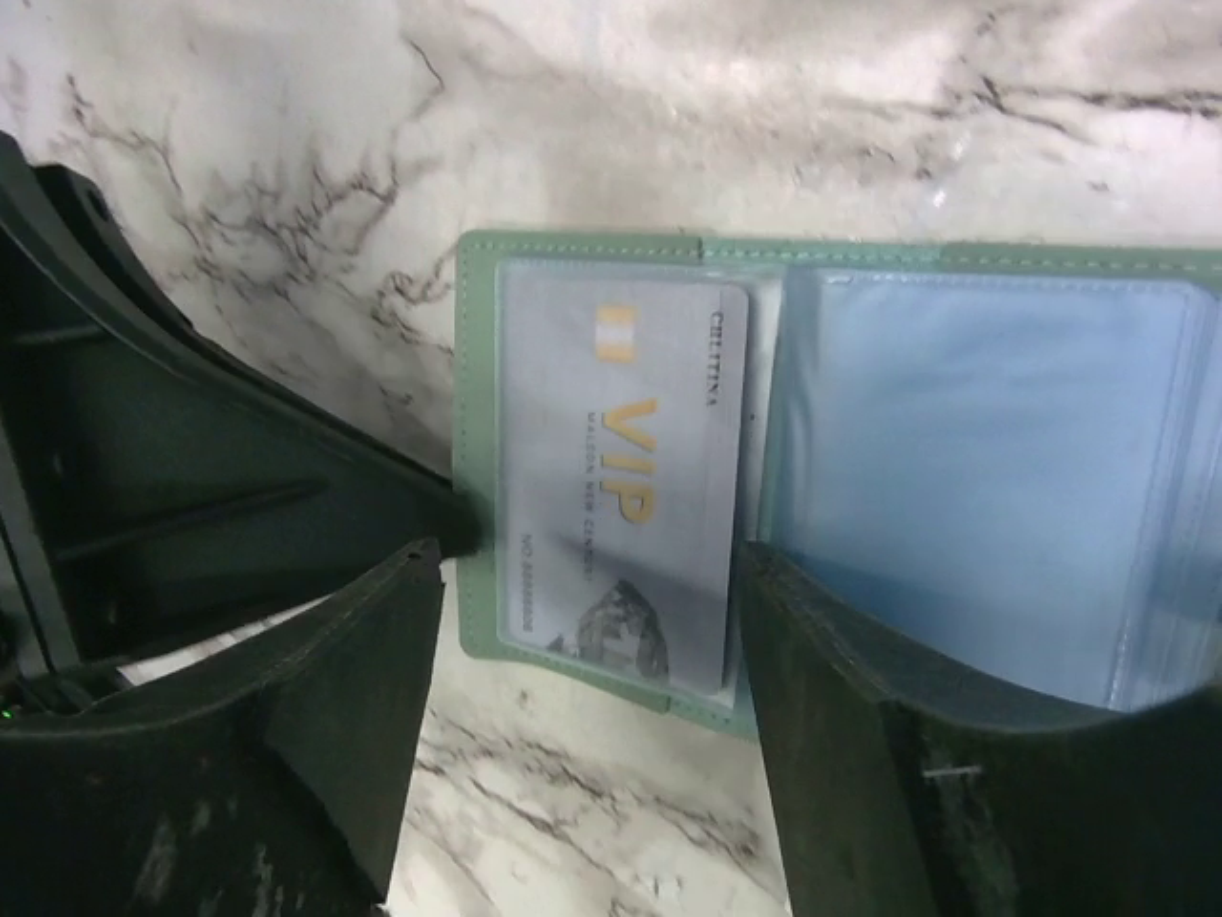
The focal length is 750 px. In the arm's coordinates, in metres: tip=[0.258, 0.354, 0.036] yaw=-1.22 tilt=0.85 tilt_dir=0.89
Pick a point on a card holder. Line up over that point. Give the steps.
Card holder: at (995, 478)
Spot straight below the gripper: (623, 544)
Error right in the image ≈ 0.071 m
Error up in the image ≈ 0.019 m
Image right, in the arm's axes = (cos(yaw), sin(yaw)) = (cos(-1.22), sin(-1.22)) = (0.344, -0.939)
Image up, in the arm's axes = (-sin(yaw), cos(yaw)) = (0.939, 0.344)
Move = error right × image right + error up × image up = 0.071 × (0.344, -0.939) + 0.019 × (0.939, 0.344) = (0.042, -0.060) m
Goal = tip + move = (0.258, 0.354) + (0.042, -0.060) = (0.300, 0.294) m
Distance to move = √(0.042² + (-0.060)²) = 0.073 m
Already lined up (within 0.02 m)? 0.073 ≥ 0.02, so no
